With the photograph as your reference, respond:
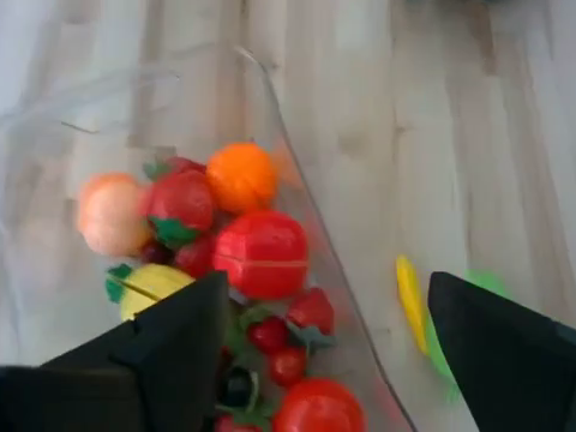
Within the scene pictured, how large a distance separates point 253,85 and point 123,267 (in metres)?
0.180

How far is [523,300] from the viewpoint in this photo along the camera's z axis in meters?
0.264

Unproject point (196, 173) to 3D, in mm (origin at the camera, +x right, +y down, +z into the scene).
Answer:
(-60, -28, 258)

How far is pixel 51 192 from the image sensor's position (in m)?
0.314

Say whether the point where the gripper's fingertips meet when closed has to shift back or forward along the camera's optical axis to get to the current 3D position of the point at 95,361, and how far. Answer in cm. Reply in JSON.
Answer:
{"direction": "back", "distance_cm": 5.1}

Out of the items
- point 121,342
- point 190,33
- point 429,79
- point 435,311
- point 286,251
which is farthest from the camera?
point 190,33

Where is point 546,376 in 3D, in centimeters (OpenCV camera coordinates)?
(4.3, 2.7, 6.3)

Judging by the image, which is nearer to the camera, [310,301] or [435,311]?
[435,311]

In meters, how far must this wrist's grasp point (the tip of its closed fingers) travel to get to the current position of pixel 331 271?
0.172

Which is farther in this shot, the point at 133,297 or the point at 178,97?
the point at 178,97

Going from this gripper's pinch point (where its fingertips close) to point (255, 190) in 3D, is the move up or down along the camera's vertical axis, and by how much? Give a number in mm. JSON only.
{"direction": "up", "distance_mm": 37}

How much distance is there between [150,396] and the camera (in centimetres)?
6.1

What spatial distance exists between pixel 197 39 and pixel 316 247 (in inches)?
8.58

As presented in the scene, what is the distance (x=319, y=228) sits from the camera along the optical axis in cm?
28.9

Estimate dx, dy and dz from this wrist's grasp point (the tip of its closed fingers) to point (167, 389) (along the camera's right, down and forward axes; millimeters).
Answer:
(-33, 10, -42)

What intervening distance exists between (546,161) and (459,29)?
0.136 meters

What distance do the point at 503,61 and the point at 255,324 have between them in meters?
0.293

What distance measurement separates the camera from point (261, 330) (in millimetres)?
240

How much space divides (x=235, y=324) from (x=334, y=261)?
0.085 meters

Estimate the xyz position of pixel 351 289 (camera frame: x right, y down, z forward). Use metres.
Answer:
(0.045, 0.052, 0.274)

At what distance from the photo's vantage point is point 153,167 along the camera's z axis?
31.4 cm

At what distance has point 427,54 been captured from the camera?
1.078 ft

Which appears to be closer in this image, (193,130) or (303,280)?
(303,280)

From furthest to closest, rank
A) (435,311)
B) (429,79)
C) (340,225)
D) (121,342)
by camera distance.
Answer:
(429,79)
(340,225)
(435,311)
(121,342)

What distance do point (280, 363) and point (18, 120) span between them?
0.302 metres

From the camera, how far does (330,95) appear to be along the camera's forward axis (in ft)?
1.059

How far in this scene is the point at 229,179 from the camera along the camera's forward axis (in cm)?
25.5
